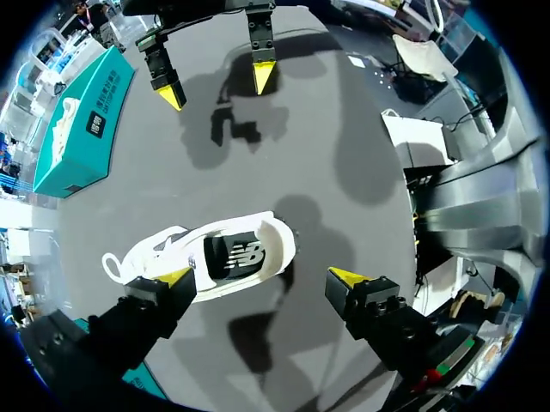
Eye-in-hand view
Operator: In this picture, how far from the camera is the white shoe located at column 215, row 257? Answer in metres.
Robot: 0.223
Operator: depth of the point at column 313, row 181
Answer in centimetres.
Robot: 27.8
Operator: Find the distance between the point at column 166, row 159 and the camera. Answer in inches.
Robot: 11.4
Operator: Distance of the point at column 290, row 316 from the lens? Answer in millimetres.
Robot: 251
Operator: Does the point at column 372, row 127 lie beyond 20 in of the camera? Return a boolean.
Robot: false
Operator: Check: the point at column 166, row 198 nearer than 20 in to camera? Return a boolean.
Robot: true
